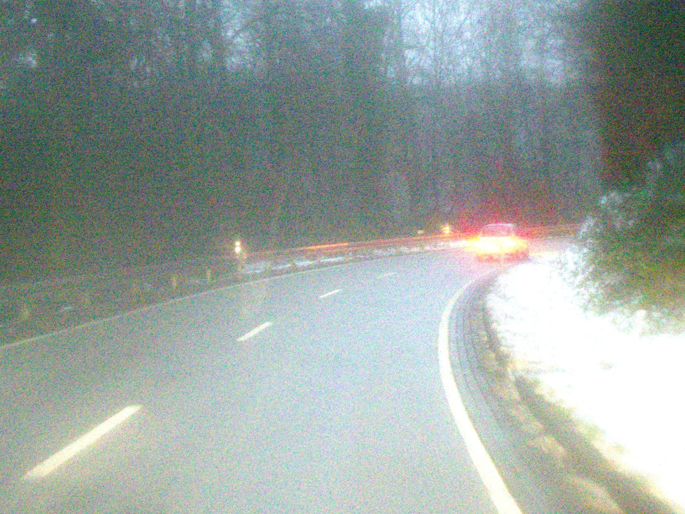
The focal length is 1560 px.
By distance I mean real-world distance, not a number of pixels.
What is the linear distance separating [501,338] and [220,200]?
110ft

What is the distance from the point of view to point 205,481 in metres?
9.86

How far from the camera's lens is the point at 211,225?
54950 mm

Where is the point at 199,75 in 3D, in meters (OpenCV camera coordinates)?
(-4.63, -5.84, 50.44)

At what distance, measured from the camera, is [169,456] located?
11.0 metres

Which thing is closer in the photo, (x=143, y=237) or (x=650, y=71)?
(x=650, y=71)

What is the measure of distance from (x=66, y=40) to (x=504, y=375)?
23764 millimetres

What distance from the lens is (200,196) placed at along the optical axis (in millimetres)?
50827

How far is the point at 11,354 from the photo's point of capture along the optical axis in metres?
19.9

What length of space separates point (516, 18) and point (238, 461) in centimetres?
3050

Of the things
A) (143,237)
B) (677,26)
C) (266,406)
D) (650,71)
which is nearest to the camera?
(266,406)

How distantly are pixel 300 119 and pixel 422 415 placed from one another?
53.4 meters

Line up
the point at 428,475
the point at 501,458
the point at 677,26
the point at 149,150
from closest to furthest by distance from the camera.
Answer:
the point at 428,475 → the point at 501,458 → the point at 677,26 → the point at 149,150

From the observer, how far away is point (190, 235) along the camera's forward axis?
169 ft

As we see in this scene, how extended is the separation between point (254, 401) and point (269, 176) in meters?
51.4

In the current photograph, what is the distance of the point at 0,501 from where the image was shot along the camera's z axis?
30.1 ft

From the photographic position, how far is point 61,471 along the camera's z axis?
10.4m

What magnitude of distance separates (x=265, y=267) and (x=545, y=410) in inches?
1237

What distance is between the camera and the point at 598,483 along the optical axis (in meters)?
10.3

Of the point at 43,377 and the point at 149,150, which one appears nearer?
the point at 43,377

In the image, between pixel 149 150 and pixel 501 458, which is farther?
pixel 149 150

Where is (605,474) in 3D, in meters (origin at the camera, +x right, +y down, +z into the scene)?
(1.66, 1.36, 9.91)

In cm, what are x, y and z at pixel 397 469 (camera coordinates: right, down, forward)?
(37, 143, 1058)
